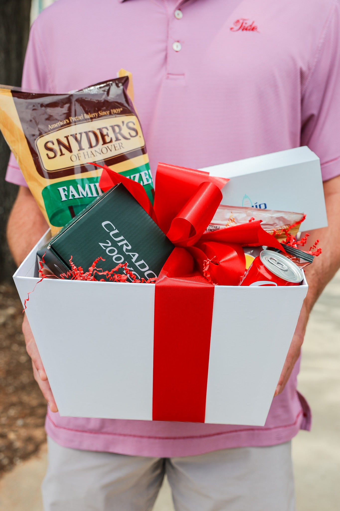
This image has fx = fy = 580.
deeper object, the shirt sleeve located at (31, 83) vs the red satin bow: the shirt sleeve
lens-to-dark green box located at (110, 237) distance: 69.7 cm
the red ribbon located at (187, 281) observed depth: 64.4 cm
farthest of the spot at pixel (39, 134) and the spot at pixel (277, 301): the spot at pixel (39, 134)
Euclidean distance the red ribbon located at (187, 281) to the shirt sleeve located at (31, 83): 48.9 cm
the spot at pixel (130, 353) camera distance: 68.1 cm
